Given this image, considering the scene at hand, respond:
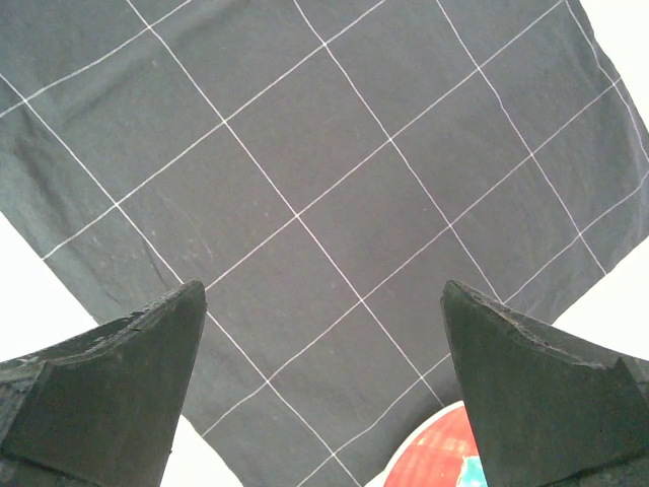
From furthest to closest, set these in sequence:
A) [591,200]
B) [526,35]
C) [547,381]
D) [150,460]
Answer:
[591,200], [526,35], [150,460], [547,381]

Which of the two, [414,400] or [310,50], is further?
[414,400]

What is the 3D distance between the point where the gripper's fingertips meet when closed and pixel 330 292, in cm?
16.6

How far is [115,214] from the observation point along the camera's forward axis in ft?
0.925

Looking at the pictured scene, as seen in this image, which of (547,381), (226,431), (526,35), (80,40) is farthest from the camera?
(526,35)

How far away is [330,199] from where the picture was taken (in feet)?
1.013

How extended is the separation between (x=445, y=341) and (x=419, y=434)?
0.078 m

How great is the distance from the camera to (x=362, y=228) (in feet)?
1.035

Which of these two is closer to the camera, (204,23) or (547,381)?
(547,381)

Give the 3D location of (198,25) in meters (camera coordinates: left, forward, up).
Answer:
(0.093, 0.281, 0.156)

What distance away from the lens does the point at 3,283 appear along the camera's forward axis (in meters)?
0.273

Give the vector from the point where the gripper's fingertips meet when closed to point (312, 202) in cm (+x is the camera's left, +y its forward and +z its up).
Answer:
(1.0, 15.7, 4.9)

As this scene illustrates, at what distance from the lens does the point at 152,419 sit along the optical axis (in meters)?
0.103

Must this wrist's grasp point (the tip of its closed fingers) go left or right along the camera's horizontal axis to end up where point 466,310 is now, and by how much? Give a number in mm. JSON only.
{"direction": "right", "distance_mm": 45}

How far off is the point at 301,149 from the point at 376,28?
11.2 cm

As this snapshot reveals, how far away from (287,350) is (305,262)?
0.071 metres

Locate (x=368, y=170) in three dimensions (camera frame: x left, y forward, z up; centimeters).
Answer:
(-3.2, 31.3, 5.7)

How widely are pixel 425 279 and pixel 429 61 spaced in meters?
0.176

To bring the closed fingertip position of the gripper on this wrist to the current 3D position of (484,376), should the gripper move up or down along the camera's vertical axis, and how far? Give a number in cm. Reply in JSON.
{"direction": "down", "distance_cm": 2.1}

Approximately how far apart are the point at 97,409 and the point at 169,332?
36 mm

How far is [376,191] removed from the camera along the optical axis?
31.5 cm

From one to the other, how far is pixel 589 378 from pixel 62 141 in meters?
0.320

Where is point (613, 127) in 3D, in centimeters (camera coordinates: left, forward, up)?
(-25.6, 35.2, 10.4)

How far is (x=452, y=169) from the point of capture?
326 mm

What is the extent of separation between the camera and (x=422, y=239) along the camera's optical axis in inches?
12.80

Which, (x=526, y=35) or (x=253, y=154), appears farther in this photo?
(x=526, y=35)

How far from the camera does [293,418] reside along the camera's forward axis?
1.040 ft
